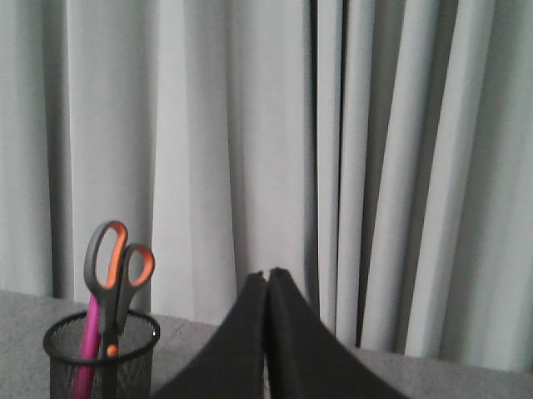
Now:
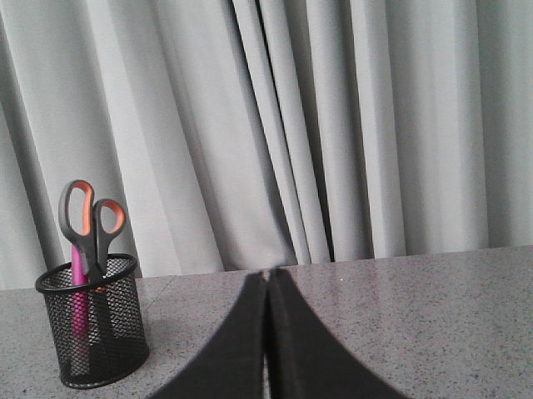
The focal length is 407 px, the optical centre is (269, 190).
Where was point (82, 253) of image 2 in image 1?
[102, 308]
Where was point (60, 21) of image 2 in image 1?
[127, 26]
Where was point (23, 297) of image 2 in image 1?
[22, 305]
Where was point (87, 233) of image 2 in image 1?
[111, 284]
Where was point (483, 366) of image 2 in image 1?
out of view
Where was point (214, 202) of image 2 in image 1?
[244, 248]
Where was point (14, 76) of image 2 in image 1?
[66, 71]
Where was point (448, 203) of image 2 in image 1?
[501, 313]
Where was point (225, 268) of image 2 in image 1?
hidden
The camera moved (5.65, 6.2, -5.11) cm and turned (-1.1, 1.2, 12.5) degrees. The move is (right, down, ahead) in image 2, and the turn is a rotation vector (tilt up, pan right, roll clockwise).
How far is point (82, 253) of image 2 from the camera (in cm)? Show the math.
Same point in image 1: (102, 308)
Lens distortion: small
With the camera's turn undone = (102, 308) rotated by (1.1, -1.2, -12.5) degrees = (122, 335)
Shift in y = 335 - 253 = 82 px
Pixels from centre = 335 - 190 = 145 px
Depth = (focal length * move down - pixels from centre * move ahead) / shift = (407 * 6.2 - 145 * (-5.11)) / 82 = (2523.4 - (-740.95)) / 82 = 3264.35 / 82 = 39.8 cm
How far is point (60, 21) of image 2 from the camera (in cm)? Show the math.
Same point in image 1: (127, 26)
Lens distortion: small
With the camera's turn undone = (127, 26) rotated by (1.1, -1.2, -12.5) degrees = (83, 52)
Shift in y = 52 - 21 = 31 px
Pixels from centre = 52 - 190 = -138 px
Depth = (focal length * move down - pixels from centre * move ahead) / shift = (407 * 6.2 - (-138) * (-5.11)) / 31 = (2523.4 - 705.18) / 31 = 1818.22 / 31 = 58.7 cm
